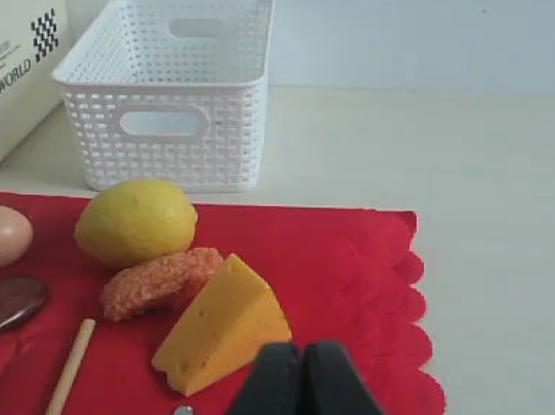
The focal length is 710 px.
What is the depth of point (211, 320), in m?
0.36
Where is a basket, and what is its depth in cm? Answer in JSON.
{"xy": [134, 120], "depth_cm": 49.5}
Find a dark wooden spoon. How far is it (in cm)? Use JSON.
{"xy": [6, 303], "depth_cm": 39.5}
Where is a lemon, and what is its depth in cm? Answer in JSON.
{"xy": [141, 221], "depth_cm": 40.9}
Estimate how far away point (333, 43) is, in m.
0.67
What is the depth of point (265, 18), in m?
0.64
